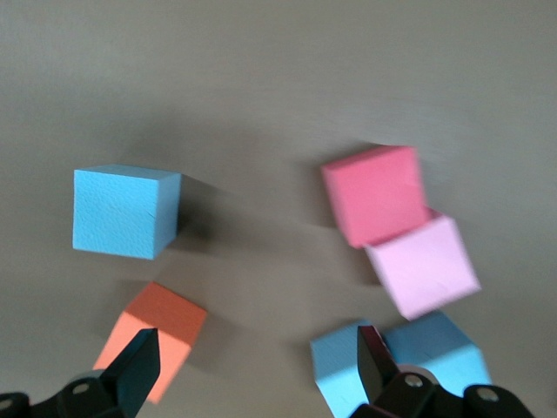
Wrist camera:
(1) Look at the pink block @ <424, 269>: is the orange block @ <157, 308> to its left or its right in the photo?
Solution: left
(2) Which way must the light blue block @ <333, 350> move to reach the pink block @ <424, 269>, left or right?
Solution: right
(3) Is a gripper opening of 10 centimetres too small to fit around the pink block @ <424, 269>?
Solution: no
